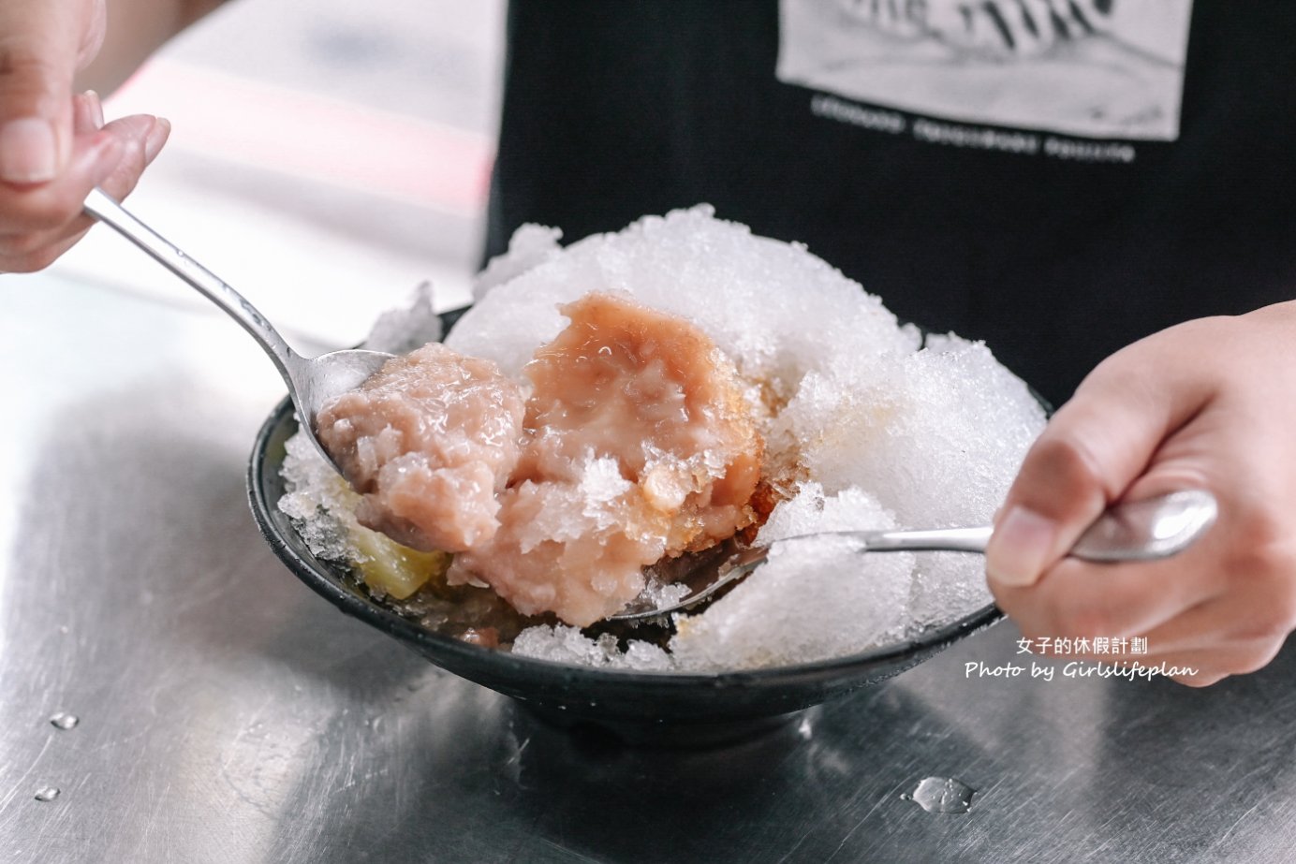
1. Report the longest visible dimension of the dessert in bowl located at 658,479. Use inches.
That's around 8.1 in.
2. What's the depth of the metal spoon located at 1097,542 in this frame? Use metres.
Depth: 0.385 m.
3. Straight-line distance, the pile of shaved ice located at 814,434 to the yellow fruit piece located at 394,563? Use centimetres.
About 11.7 cm apart.
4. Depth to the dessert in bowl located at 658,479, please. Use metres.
I'd say 0.448 m.
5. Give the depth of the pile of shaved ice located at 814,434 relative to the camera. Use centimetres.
I'd estimate 47.9 cm.
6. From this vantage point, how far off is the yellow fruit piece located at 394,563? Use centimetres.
Roughly 46.5 cm from the viewpoint.
